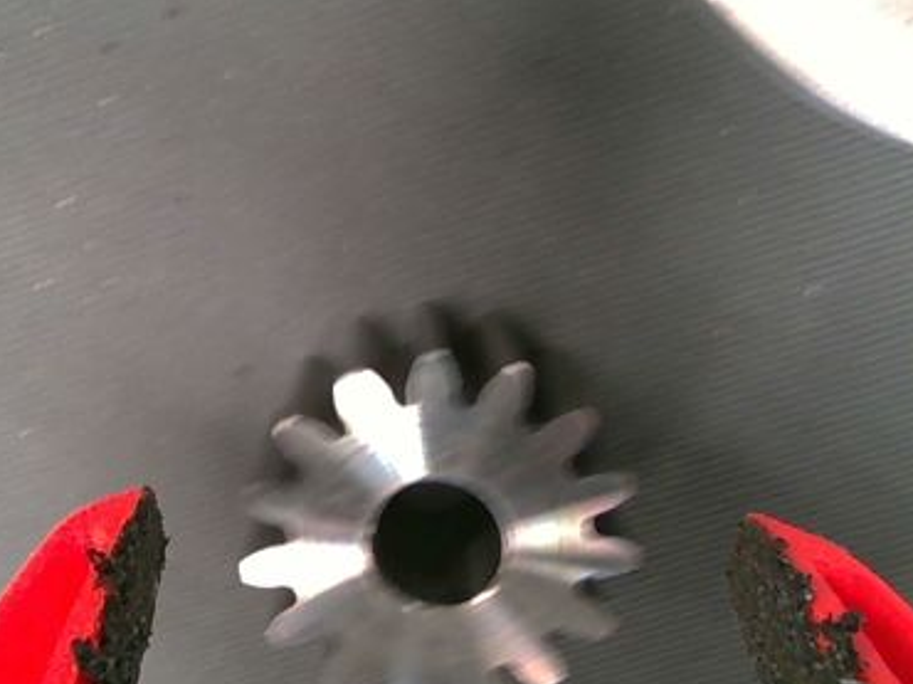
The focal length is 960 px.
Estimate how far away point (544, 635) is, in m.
0.110
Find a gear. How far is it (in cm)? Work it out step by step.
Position in the image: (396, 512)
Endpoints: (251, 508), (634, 566)
Apparent size = sqrt((634 - 251)**2 + (566 - 508)**2) = 387 px
Real size ~ 4.6 cm
Depth = focal length * real size / apparent size = 960 * 4.6 / 387 = 11.4 cm
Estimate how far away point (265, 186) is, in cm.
11.8
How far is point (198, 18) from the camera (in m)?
0.114
